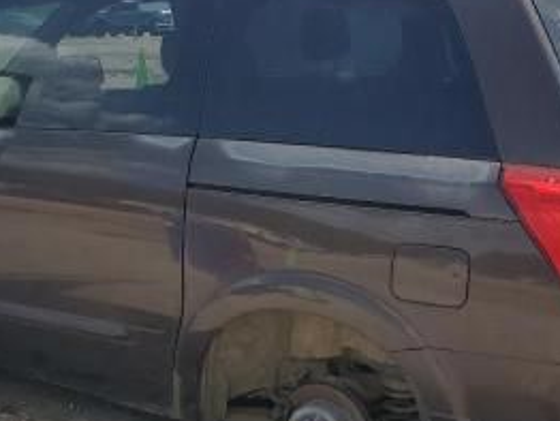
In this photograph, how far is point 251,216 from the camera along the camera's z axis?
3479mm

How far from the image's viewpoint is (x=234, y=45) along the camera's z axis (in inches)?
143

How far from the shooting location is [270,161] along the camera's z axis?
3463mm

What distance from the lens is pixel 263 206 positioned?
345 centimetres

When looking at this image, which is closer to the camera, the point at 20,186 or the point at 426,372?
the point at 426,372

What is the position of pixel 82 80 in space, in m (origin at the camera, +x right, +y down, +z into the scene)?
(-0.71, -0.47, 3.92)

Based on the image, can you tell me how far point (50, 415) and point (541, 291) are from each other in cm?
215

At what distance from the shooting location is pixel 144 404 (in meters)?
3.90

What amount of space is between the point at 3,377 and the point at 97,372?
2.99 ft

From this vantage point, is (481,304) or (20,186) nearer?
(481,304)

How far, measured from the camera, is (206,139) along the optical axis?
3608 millimetres

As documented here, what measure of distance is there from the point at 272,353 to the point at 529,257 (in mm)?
1062

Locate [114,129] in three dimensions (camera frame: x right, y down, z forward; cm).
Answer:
(-58, -28, 382)

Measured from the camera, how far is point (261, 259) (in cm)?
347

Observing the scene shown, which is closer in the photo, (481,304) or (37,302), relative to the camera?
(481,304)

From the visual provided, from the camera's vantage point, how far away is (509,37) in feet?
10.4

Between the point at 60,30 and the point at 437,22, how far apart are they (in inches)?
57.0

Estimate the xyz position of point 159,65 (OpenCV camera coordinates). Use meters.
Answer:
(-0.42, -0.50, 3.76)

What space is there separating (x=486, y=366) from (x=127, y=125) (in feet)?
4.88

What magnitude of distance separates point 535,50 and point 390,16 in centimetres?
46

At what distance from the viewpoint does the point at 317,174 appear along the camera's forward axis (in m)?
3.37
